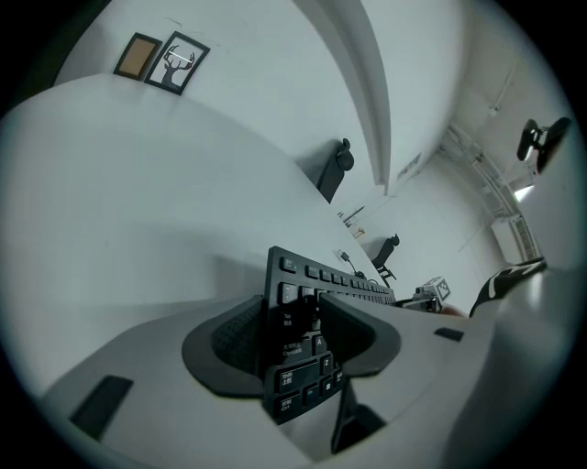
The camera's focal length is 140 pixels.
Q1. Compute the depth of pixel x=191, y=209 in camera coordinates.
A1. 4.2 inches

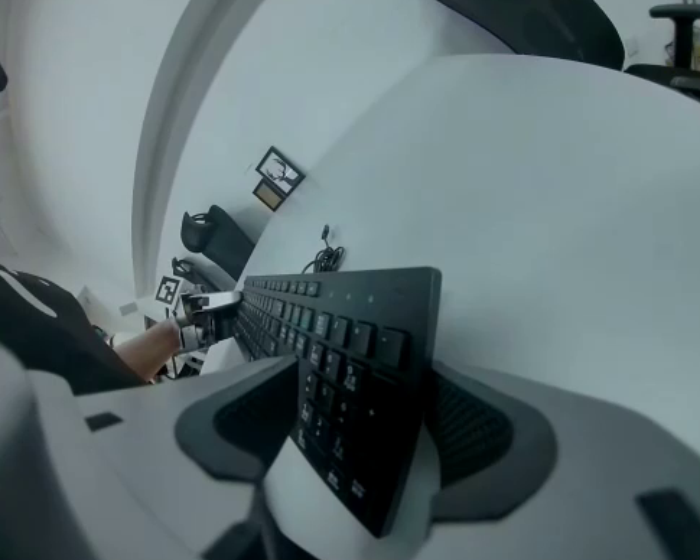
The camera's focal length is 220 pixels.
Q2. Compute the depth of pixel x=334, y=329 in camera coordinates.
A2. 4.8 inches

